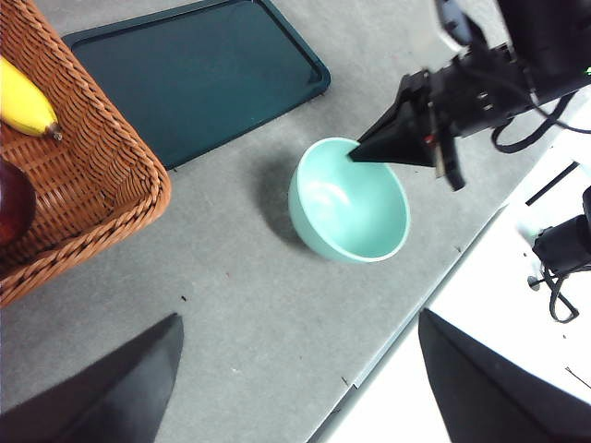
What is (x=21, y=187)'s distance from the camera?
0.28 m

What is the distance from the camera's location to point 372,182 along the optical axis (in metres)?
0.43

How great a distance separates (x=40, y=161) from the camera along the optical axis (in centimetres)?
34.0

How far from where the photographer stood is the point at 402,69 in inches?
23.75

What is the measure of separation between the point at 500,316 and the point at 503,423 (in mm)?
447

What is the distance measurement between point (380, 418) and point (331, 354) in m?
0.07

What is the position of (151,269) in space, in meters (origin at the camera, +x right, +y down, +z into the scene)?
(-0.126, 0.039, 0.351)

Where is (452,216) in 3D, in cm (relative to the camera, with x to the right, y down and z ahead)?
(18.4, -0.7, 51.8)

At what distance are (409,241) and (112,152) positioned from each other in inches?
12.43

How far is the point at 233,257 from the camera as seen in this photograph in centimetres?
38.3

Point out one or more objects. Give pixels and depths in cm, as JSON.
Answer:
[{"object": "banana", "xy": [27, 101], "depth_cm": 31.5}, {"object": "plum", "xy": [16, 203], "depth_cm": 27.6}, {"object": "basket", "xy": [91, 194], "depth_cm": 34.7}]

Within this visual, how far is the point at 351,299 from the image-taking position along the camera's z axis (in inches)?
16.28

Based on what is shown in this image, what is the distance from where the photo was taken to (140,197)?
0.32 m

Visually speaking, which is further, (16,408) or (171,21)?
(171,21)

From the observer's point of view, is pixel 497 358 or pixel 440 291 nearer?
pixel 497 358

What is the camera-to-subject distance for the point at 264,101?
0.47 meters

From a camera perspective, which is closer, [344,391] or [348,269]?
[344,391]

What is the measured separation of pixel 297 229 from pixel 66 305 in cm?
19.3
